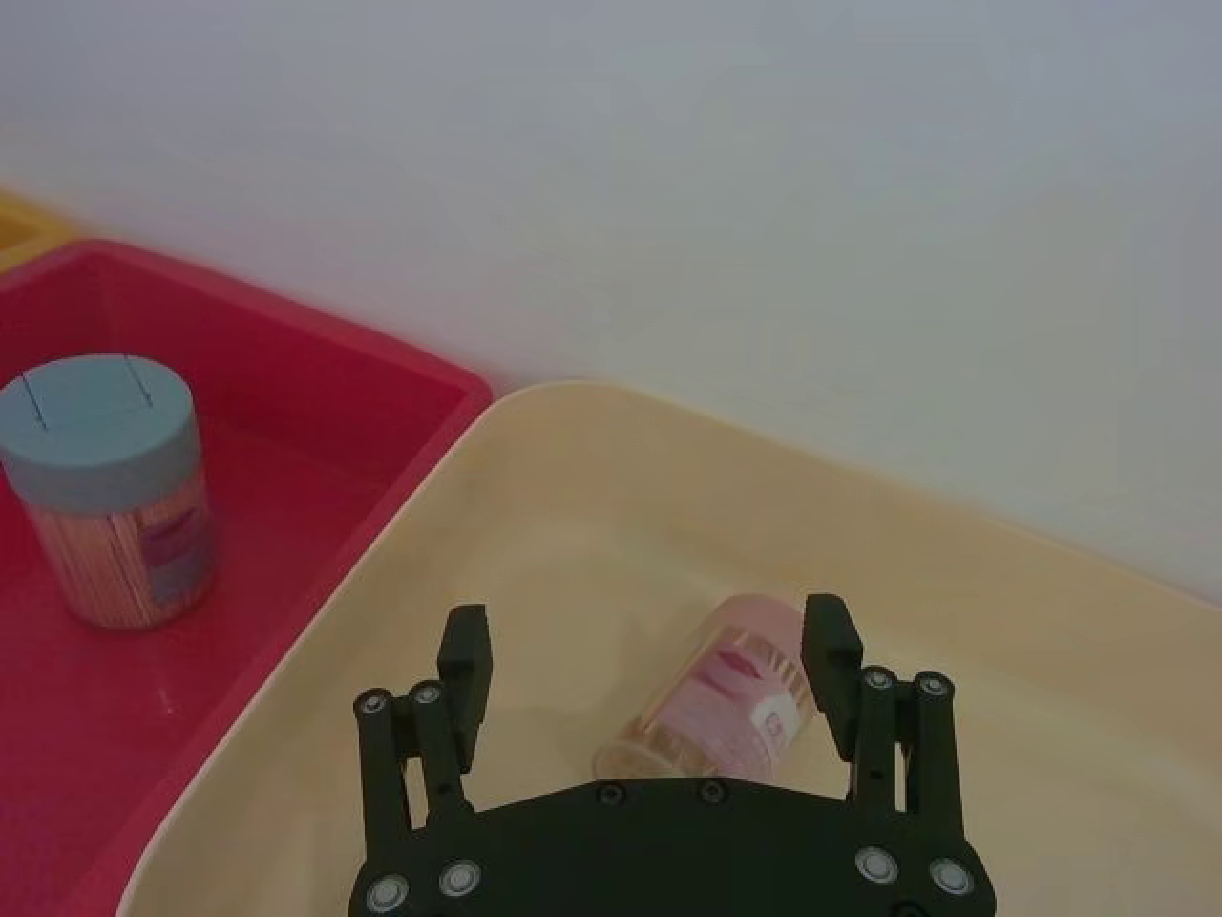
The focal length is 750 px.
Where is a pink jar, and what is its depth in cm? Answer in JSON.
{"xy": [724, 705], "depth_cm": 22.3}
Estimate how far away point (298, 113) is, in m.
0.269
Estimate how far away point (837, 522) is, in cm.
29.3
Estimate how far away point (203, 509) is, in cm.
24.6
